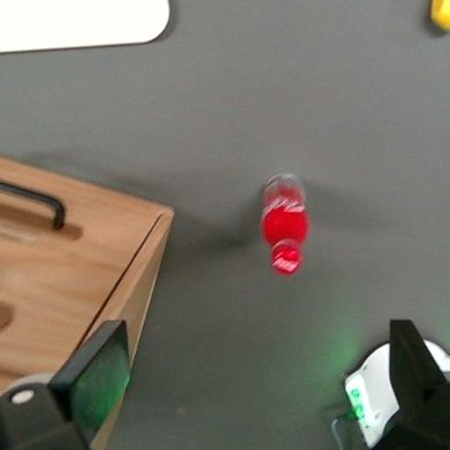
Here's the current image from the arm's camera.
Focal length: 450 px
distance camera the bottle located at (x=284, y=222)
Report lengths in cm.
46.8 centimetres.
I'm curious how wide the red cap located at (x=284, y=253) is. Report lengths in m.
0.029 metres.
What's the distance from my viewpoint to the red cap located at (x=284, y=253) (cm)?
42.2 centimetres.
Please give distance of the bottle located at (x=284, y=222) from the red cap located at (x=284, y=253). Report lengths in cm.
5.2 centimetres.
